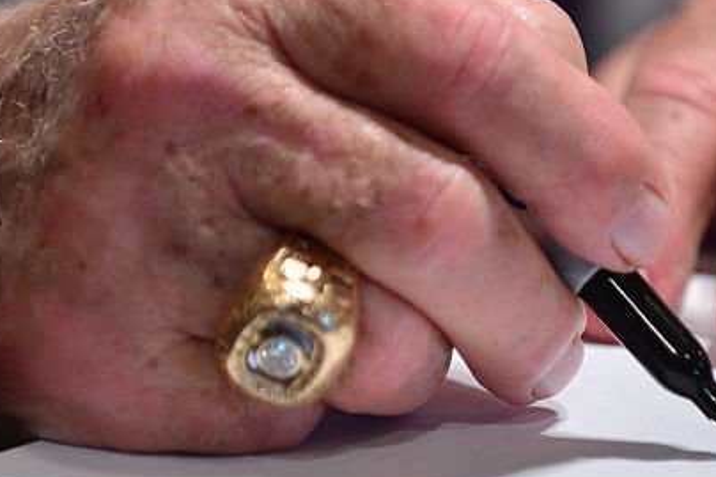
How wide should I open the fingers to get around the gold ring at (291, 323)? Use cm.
About 2.6 centimeters
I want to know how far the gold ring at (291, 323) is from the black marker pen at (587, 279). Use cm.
About 5.4 centimeters
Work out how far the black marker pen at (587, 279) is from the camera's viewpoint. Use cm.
About 40.5 centimeters
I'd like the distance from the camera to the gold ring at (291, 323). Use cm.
About 38.2 centimeters
